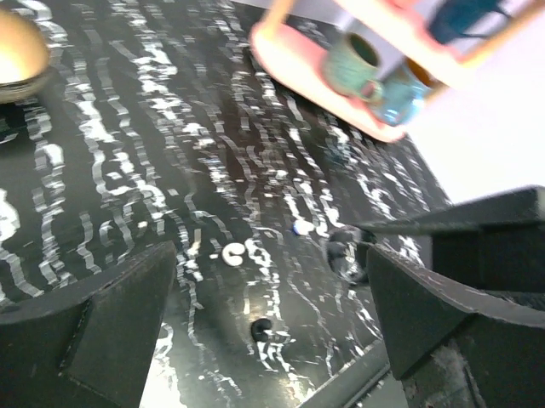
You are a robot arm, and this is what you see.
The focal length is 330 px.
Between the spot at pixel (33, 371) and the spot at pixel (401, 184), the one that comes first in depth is the spot at pixel (33, 371).
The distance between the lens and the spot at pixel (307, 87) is 63.2 centimeters.
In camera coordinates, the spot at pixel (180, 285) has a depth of 36.7 centimeters.
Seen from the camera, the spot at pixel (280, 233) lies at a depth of 47.4 centimeters.
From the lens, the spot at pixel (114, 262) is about 34.2 centimeters away.
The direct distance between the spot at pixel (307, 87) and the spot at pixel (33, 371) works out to 63.5 centimeters.
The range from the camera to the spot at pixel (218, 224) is 42.8 centimeters.
